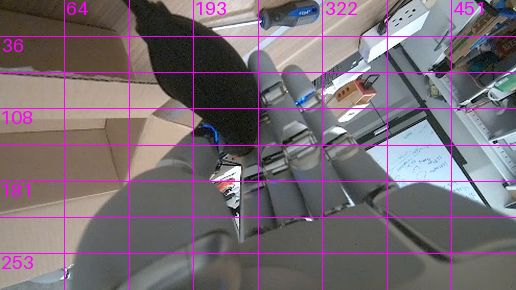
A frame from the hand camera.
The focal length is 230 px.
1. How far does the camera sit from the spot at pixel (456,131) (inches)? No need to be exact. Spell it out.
Seventy-six inches.
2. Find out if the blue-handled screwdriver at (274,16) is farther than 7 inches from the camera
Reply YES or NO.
YES.
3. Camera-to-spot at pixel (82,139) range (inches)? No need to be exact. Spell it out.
Sixteen inches.
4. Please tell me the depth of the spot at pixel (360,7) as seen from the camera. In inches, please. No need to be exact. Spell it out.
Twenty-one inches.
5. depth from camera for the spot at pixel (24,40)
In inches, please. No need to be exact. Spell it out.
Nine inches.
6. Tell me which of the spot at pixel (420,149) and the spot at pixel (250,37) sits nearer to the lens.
The spot at pixel (250,37).
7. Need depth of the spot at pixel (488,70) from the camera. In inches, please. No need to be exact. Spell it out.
Seventy-one inches.
